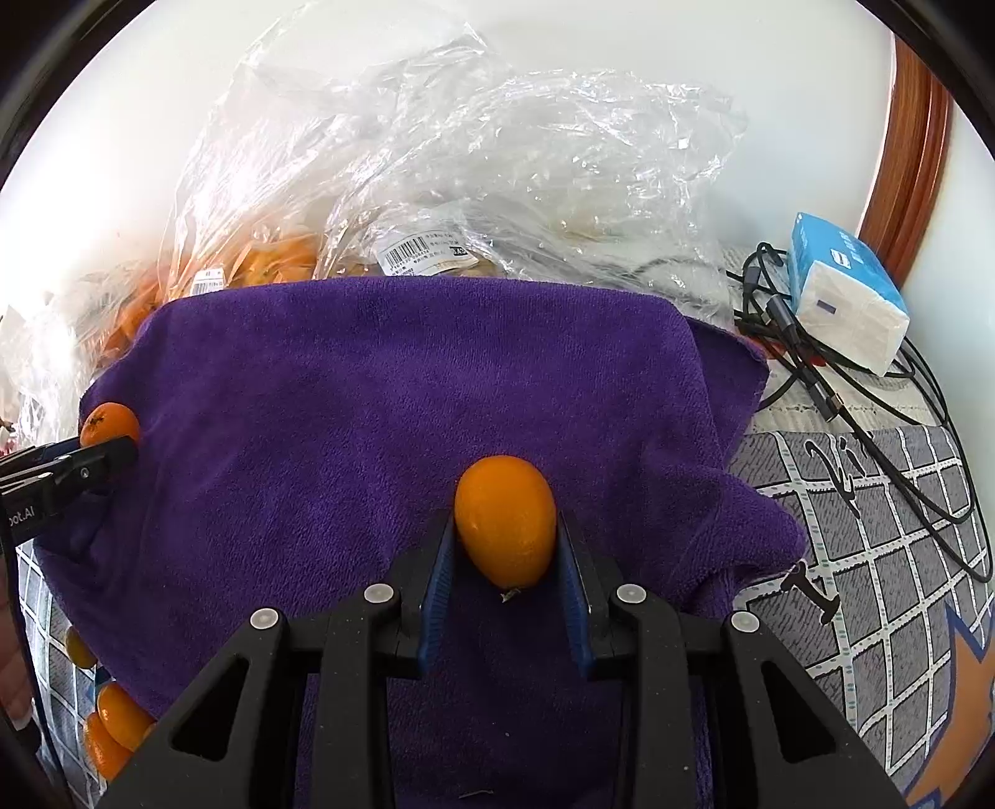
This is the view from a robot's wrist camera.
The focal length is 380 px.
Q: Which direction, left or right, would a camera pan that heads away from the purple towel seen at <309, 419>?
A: right
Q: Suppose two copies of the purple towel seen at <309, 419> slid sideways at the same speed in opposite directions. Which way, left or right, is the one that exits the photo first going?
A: left
